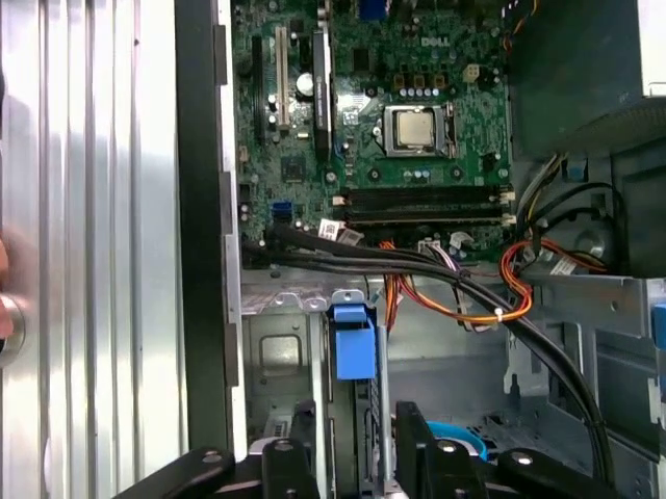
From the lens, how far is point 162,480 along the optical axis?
93 mm

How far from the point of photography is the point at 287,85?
351 millimetres

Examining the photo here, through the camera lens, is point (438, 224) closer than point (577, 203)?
Yes

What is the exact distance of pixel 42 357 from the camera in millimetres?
358

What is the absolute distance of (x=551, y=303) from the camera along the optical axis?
1.059 feet

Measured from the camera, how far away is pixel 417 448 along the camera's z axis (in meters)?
0.112

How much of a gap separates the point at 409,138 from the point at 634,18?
0.168m

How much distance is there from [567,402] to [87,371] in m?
0.400

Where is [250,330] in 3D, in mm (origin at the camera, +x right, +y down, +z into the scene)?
(-74, 67, 367)

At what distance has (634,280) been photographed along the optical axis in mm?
238

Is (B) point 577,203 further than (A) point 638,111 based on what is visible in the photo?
Yes

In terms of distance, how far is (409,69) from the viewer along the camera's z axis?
36.9cm

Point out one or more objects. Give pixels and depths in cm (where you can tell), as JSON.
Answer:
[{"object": "cables", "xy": [468, 287]}, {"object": "cage", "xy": [282, 343], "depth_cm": 36.9}]

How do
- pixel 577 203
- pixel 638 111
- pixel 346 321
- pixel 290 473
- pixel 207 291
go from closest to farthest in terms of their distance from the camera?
pixel 290 473, pixel 207 291, pixel 346 321, pixel 638 111, pixel 577 203

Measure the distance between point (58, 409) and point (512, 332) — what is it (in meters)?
0.384

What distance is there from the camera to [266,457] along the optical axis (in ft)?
0.334

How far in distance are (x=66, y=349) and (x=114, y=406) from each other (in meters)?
0.066

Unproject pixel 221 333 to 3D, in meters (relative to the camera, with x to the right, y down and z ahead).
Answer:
(-0.054, 0.038, 0.198)
